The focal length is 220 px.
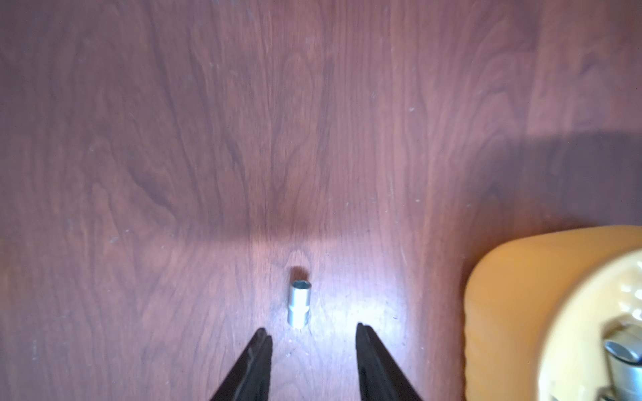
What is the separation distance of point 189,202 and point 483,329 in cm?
19.4

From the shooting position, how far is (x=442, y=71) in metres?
0.143

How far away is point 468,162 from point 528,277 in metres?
0.072

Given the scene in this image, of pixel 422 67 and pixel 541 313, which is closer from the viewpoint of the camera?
pixel 541 313

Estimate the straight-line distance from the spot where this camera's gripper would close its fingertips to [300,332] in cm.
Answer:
6.9

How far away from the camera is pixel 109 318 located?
14.4 cm

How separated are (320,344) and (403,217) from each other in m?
0.101

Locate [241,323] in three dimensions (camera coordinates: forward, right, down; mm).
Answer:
(151, -50, 74)

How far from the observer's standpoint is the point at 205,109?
0.443 ft

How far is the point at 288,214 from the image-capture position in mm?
146

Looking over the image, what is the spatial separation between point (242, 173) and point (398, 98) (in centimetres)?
10.9

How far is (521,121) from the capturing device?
0.495 ft

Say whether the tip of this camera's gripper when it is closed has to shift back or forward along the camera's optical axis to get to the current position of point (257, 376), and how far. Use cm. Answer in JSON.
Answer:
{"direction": "back", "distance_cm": 2.7}

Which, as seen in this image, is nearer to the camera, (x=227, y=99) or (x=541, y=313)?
(x=541, y=313)

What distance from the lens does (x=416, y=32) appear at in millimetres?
139

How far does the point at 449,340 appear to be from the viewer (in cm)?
16.4

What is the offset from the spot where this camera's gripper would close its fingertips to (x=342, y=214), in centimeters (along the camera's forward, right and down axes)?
(5.3, 1.7, -4.5)

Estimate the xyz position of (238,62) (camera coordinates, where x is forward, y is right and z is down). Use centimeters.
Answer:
(13.3, -4.6, -7.9)

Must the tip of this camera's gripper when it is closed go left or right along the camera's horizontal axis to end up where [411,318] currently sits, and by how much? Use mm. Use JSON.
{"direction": "right", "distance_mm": 68}

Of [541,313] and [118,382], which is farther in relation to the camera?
[118,382]

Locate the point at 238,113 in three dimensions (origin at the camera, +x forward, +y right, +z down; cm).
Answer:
(13.7, -4.7, -5.2)

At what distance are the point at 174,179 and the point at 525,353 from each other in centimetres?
20.3

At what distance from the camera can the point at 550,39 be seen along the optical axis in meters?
0.146

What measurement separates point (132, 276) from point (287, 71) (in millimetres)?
154

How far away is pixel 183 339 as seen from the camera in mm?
149
